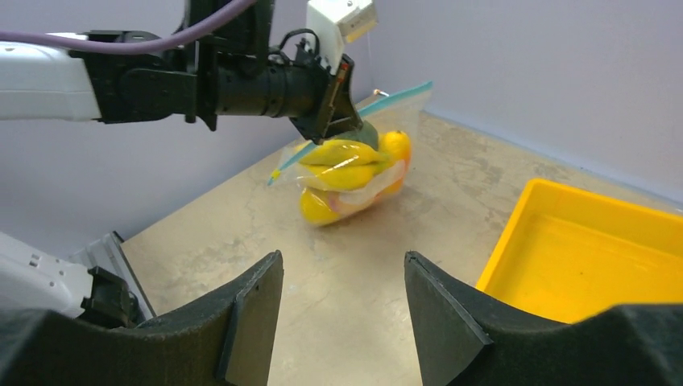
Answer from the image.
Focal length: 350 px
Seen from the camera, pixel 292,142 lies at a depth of 85.6 cm.
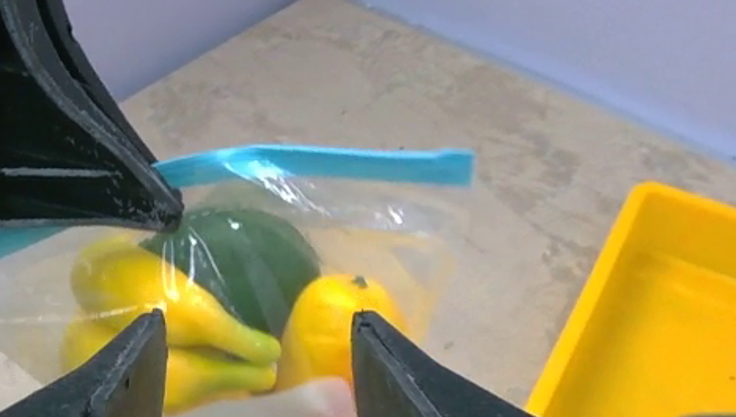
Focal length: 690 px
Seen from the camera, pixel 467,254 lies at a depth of 61.0 cm.
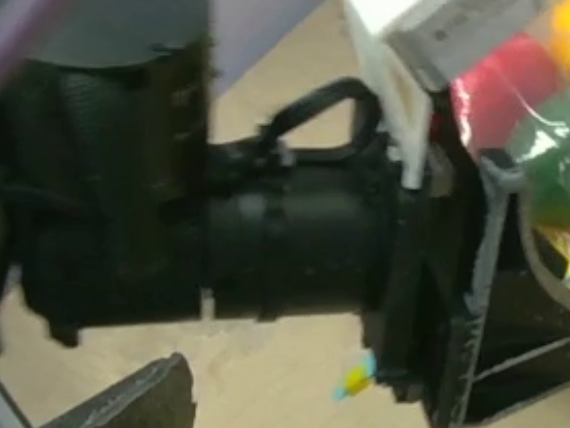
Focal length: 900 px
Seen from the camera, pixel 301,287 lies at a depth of 28.0 cm.
